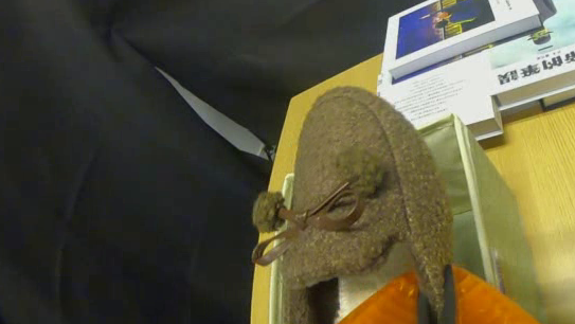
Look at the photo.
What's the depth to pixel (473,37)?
It's roughly 14.4 inches from the lens.
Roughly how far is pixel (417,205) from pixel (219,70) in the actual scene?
roughly 35.3 inches
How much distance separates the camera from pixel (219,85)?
Around 39.0 inches.
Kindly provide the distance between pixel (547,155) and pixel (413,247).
Somewhere around 11.8 inches.
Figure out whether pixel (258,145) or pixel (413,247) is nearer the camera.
It's pixel (413,247).
